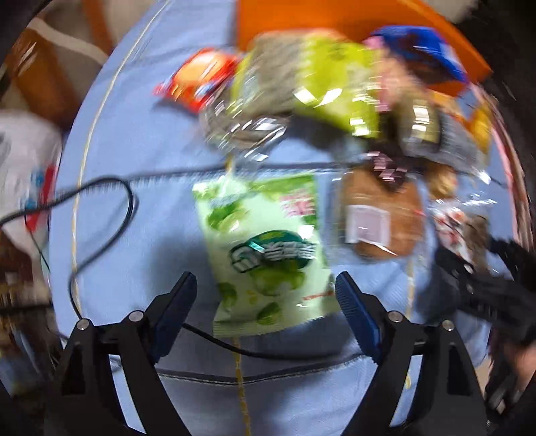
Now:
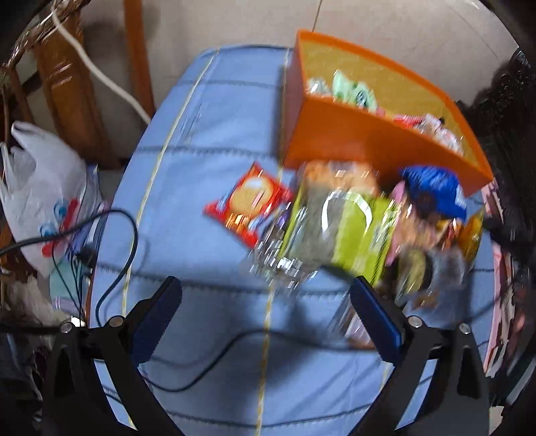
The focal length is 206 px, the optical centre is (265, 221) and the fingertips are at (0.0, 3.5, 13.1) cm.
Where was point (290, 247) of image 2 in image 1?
[244, 99]
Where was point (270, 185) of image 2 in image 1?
[223, 59]
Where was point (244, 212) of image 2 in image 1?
[191, 82]
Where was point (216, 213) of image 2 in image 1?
[162, 90]
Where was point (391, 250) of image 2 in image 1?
[381, 93]
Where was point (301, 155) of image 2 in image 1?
[253, 27]
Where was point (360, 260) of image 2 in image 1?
[340, 102]
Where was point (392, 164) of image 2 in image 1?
[360, 25]
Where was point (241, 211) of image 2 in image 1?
[187, 81]
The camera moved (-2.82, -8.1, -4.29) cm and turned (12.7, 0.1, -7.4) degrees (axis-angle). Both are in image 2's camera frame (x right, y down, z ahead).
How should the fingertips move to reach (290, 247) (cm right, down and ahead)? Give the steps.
In image 1: (244, 99)
Lens distortion: too large to triangulate
Depth: about 17.7 cm
Right of the camera = (x - centre x) * depth / focal length = (290 - 265) * 17.7 / 206 = 2.1 cm
Down from the camera = (y - centre y) * depth / focal length = (247 - 221) * 17.7 / 206 = 2.2 cm
From the fingertips = (right, down, depth) - fingertips = (2.1, 2.2, 17.7) - (0.0, 3.5, 13.1) = (2.1, -1.3, 4.6) cm
Would closing now pinch that exact spot? no
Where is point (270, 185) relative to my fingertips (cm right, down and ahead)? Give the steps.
In image 1: (223, 59)
Lens distortion: too large to triangulate
Depth: about 21.2 cm
Right of the camera = (x - centre x) * depth / focal length = (270 - 265) * 21.2 / 206 = 0.5 cm
Down from the camera = (y - centre y) * depth / focal length = (185 - 221) * 21.2 / 206 = -3.7 cm
From the fingertips = (right, down, depth) - fingertips = (0.5, -3.7, 21.2) - (0.0, 3.5, 13.1) = (0.5, -7.2, 8.1) cm
Would closing now pinch that exact spot? no
